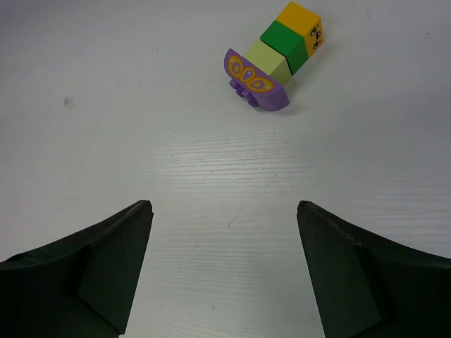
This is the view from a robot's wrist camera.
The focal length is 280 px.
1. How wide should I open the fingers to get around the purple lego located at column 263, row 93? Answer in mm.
The purple lego located at column 263, row 93: about 27 mm.
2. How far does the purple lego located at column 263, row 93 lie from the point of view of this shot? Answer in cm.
The camera is 21.6 cm from the purple lego located at column 263, row 93.
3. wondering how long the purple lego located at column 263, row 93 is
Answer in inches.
Around 2.4 in, longest side.
